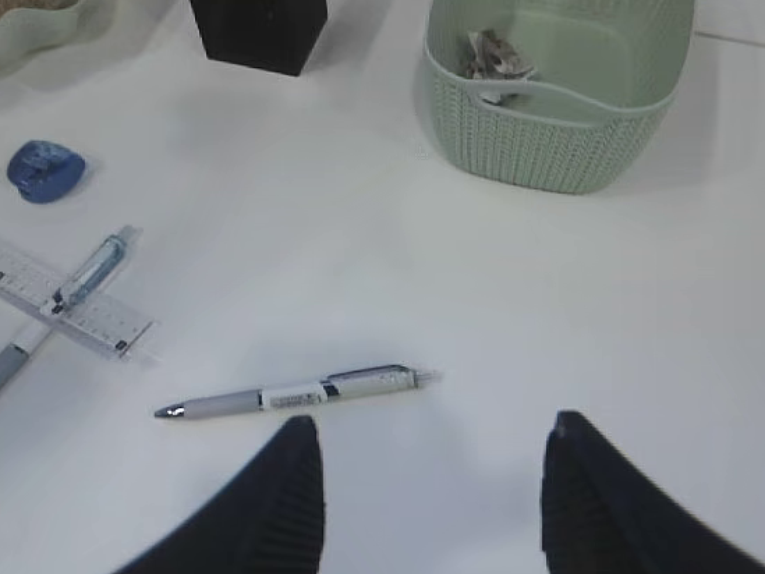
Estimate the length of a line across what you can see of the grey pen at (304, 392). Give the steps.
Real span ≈ 14.7 cm
Edge pixels: (157, 417), (430, 372)
Span in the image = sqrt((430 - 157)^2 + (417 - 372)^2) = 277 px
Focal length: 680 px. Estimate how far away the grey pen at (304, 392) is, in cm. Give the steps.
Distance from the camera = focal length * real span / span in the image = 680 * 14.7 / 277 = 36.1 cm
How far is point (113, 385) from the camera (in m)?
0.376
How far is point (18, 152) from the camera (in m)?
0.438
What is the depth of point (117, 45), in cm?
51.6
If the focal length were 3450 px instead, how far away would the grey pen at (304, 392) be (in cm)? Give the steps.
Distance from the camera = focal length * real span / span in the image = 3450 * 14.7 / 277 = 183.1 cm
